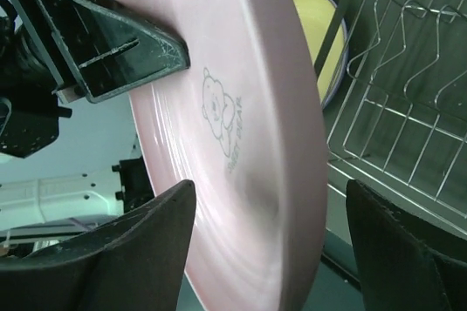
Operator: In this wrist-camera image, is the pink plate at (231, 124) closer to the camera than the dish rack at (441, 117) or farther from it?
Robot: closer
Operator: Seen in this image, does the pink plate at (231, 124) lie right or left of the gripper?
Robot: left
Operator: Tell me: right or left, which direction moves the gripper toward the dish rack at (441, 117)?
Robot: right
